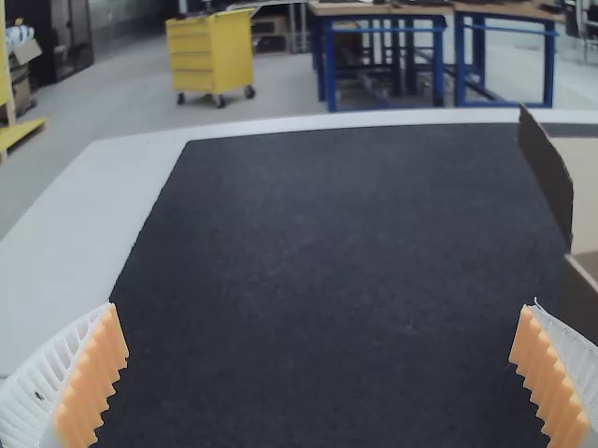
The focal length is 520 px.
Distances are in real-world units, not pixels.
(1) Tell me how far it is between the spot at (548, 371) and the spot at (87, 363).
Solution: approx 10.9 centimeters
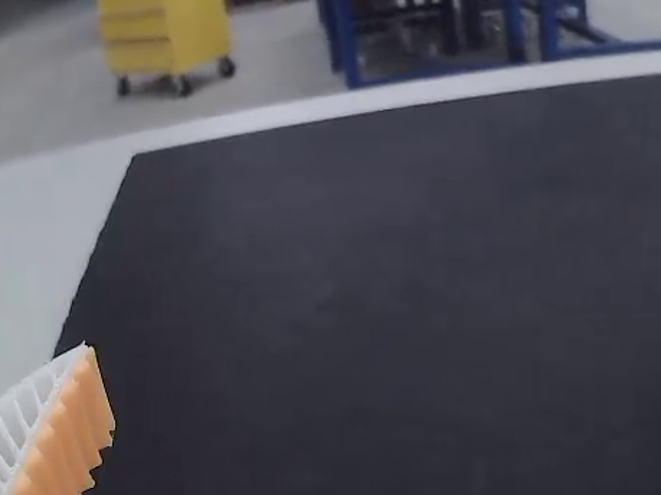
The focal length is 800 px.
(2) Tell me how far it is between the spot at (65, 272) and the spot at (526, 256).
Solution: approx 41.1 centimeters
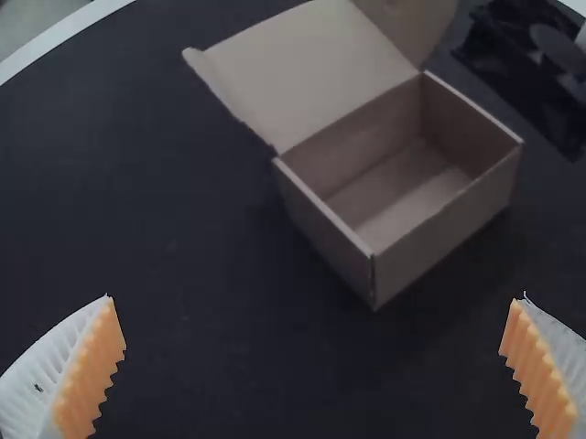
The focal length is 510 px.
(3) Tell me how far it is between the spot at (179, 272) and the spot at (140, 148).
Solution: approx 19.5 centimeters
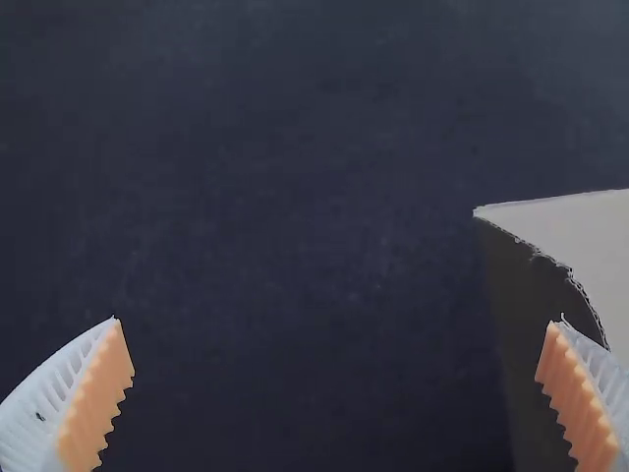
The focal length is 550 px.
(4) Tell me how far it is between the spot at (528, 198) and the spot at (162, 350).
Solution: approx 27.7 centimeters
